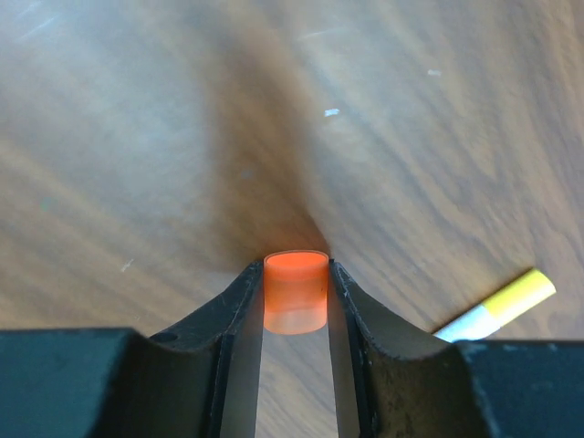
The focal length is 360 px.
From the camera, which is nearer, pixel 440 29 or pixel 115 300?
pixel 440 29

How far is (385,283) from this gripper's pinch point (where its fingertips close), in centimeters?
4.4

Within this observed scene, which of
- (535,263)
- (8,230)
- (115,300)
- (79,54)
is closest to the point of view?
(79,54)

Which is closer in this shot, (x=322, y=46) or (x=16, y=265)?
(x=322, y=46)

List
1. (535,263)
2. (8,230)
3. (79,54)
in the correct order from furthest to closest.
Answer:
(535,263) → (8,230) → (79,54)

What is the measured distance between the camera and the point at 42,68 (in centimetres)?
10.7

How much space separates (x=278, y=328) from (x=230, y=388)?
0.264ft

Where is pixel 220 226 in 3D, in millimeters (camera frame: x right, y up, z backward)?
(-30, -1, -139)

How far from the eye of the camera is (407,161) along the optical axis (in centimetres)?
13.6

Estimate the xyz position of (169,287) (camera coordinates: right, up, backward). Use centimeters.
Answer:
(-5.4, -2.6, -14.9)

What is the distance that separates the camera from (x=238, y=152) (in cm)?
12.6

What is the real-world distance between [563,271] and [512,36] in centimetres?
11.8

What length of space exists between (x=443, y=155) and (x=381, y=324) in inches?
3.25

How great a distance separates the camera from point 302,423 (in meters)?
0.205

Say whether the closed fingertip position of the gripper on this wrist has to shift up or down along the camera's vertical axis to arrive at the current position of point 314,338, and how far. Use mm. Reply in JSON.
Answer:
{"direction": "down", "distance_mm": 37}

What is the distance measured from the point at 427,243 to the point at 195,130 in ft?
0.344

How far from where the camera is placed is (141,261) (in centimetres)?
14.2

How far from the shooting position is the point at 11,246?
5.18 inches

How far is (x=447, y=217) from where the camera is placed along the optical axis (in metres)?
0.150

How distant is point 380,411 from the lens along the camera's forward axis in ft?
0.192

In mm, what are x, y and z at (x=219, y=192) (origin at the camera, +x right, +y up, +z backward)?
(-29, 12, -132)

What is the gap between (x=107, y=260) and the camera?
0.140m

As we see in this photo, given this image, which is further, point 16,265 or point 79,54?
point 16,265

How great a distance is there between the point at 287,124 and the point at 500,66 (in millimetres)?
77

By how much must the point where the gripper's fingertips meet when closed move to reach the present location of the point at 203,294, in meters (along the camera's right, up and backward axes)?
(-0.039, -0.012, -0.004)

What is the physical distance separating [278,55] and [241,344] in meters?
0.087

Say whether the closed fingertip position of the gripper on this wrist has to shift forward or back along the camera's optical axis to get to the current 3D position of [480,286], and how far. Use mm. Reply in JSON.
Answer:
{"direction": "forward", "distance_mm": 22}
